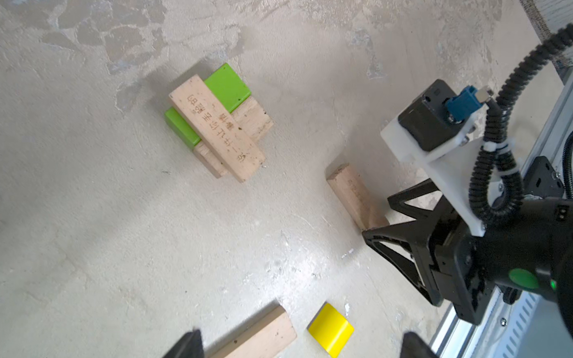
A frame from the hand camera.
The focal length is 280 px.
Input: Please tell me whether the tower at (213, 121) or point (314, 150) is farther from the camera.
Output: Point (314, 150).
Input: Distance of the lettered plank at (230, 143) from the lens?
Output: 19.9 centimeters.
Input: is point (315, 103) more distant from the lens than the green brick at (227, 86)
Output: Yes.
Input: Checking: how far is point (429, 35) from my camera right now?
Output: 33.3 centimeters.
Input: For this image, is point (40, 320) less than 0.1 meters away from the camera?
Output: No.
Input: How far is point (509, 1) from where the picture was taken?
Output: 39.7 centimeters.
